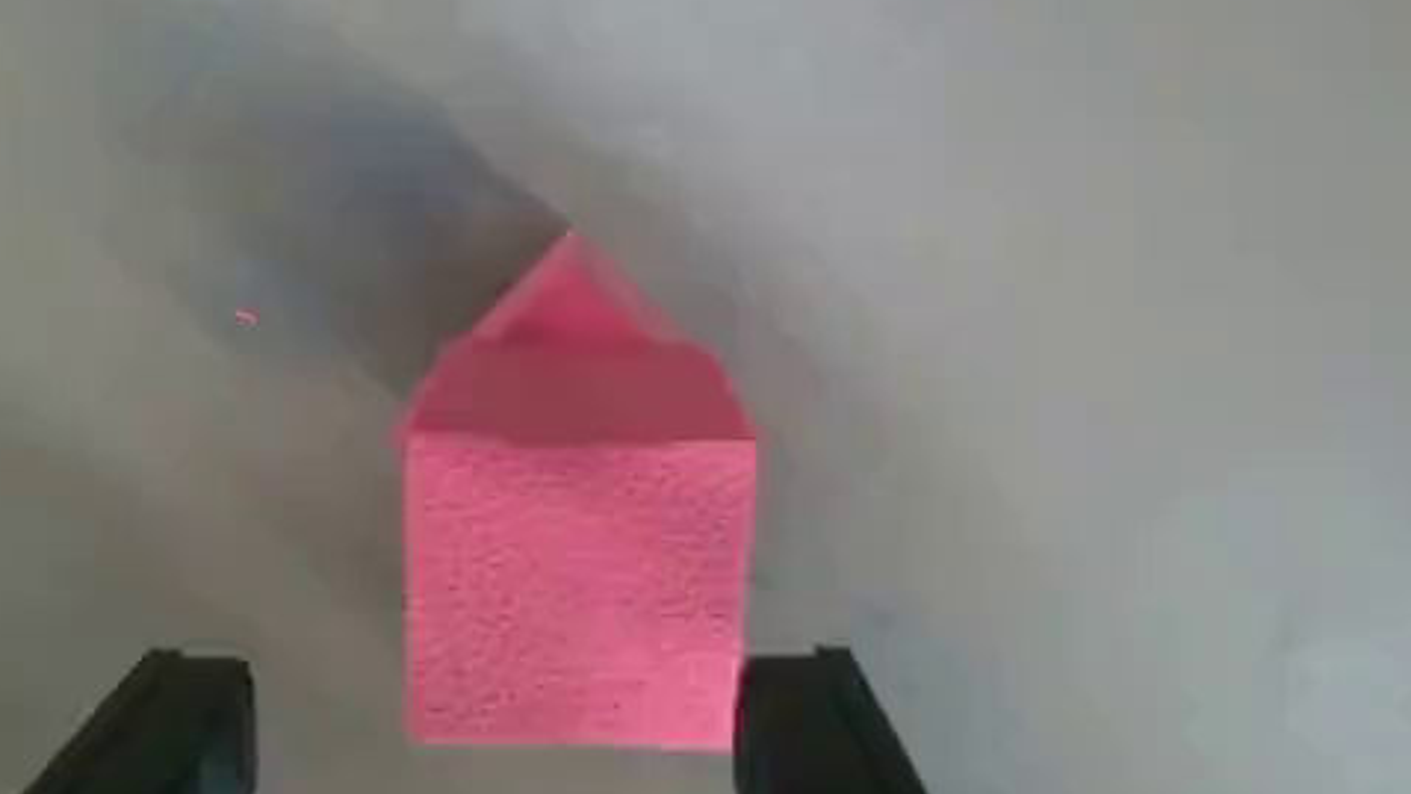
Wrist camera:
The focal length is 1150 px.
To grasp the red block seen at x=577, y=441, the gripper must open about 58 millimeters.
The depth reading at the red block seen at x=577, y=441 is 194 millimeters.
